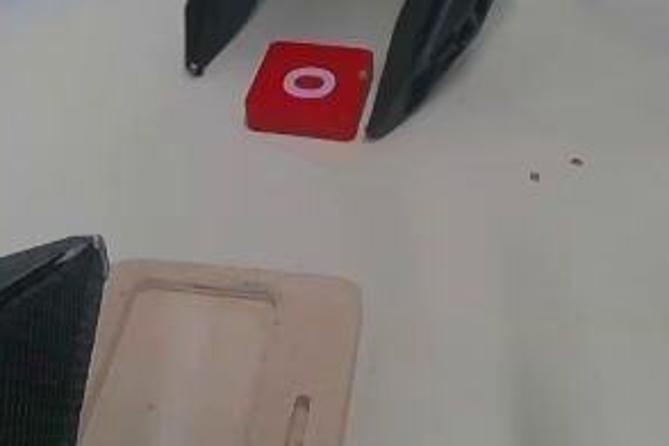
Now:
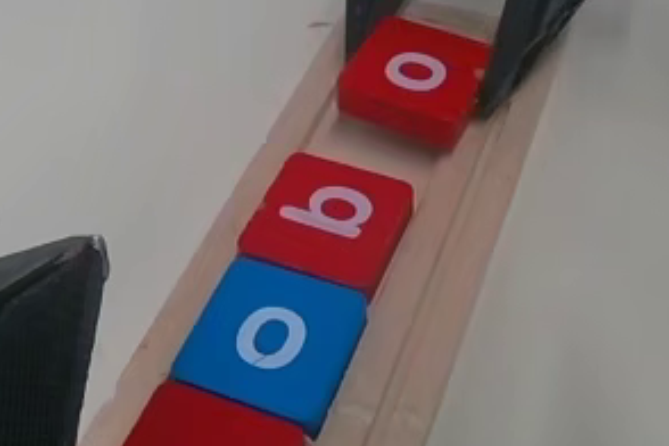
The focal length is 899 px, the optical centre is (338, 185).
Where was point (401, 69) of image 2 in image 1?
moved
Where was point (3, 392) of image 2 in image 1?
on the gripper
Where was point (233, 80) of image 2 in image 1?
out of view
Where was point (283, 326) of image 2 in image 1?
out of view
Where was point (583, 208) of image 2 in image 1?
out of view
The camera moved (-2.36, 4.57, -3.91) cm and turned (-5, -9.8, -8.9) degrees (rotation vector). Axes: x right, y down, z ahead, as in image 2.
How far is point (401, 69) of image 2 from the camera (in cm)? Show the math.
Same point in image 1: it moved, so can't triangulate
Depth by eye: about 21.9 cm
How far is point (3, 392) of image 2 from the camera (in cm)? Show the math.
Same point in image 1: it moves with the camera, so can't triangulate
Depth by eye: about 7.5 cm
